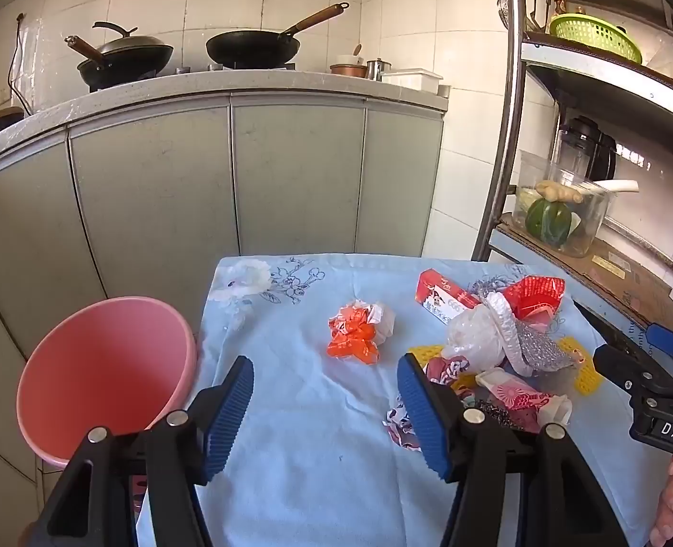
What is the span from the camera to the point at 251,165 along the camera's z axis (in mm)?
676

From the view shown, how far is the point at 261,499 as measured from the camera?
0.144 meters

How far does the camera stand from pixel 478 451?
59 millimetres

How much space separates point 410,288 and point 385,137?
671mm

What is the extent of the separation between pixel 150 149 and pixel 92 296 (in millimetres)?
401

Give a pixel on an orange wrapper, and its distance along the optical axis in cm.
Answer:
(354, 337), 25.0 cm

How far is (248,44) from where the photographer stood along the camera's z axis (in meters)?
0.644

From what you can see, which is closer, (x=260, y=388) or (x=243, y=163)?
(x=260, y=388)

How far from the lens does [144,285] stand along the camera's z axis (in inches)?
25.43

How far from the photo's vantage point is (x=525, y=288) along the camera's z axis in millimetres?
267

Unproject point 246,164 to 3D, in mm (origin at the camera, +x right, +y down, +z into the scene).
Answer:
(-220, -272, 666)

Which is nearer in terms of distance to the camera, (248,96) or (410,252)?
(248,96)

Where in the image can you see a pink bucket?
(106, 373)

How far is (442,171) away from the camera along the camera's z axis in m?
1.038

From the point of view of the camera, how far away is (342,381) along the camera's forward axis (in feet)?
0.782

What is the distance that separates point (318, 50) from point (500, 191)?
113.2 centimetres

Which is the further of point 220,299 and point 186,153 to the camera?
point 186,153

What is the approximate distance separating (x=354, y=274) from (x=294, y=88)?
0.535 m

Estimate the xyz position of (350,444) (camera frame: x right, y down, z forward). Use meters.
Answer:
(0.011, 0.124, 0.188)
